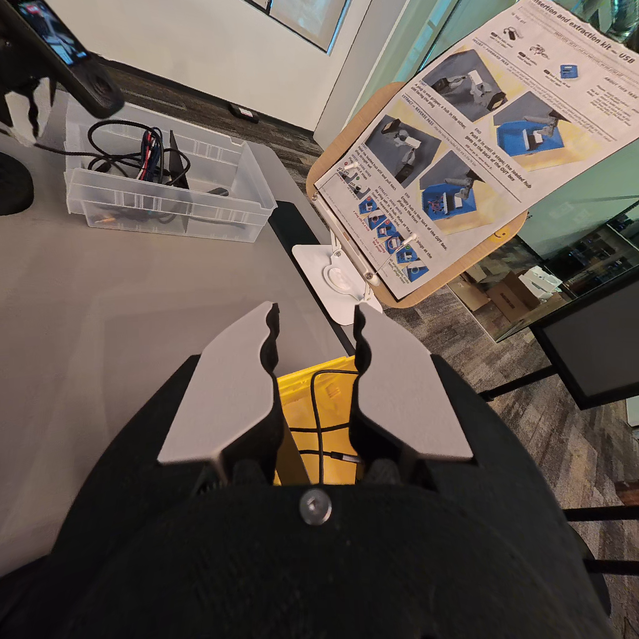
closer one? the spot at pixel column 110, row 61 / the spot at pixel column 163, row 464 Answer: spot at pixel column 163, row 464
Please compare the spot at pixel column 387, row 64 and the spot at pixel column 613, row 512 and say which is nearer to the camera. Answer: spot at pixel column 613, row 512
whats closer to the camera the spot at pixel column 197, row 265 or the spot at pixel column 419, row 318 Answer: spot at pixel column 197, row 265
